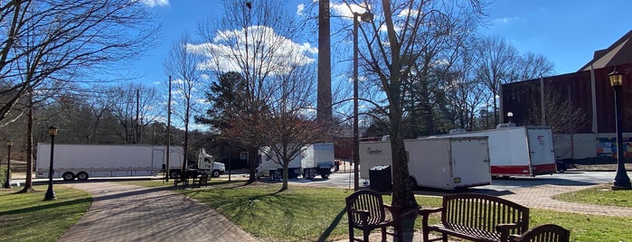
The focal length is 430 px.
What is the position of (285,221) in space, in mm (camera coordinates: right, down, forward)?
(-675, 2213, 9484)

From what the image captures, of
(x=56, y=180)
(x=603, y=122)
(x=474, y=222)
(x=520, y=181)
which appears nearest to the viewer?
(x=474, y=222)

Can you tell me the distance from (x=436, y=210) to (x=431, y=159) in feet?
40.5

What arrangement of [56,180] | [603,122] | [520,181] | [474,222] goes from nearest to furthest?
[474,222] < [520,181] < [56,180] < [603,122]

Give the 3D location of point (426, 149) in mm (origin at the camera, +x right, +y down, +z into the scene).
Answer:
(4675, 1207, 18312)

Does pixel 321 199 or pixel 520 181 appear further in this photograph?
pixel 520 181

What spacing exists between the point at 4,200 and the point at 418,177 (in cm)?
1736

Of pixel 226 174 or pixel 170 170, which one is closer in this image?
pixel 170 170

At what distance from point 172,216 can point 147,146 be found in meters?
32.5

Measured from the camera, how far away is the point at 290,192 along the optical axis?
1762 cm

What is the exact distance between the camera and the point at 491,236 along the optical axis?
5.29 m

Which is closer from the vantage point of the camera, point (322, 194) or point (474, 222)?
point (474, 222)

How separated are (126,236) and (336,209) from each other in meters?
5.08

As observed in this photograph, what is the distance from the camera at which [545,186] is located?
1844 cm

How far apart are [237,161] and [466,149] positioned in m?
49.4

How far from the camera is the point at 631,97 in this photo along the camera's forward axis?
44.7 meters

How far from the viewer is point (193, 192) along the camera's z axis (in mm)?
19172

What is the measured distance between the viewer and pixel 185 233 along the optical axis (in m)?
8.46

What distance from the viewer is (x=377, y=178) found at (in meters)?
14.6

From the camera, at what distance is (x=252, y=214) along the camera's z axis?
1077 centimetres

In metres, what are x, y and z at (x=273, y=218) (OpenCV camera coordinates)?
(-0.99, 2.27, 10.11)

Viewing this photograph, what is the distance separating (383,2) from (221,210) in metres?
6.93

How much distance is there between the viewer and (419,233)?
765 cm
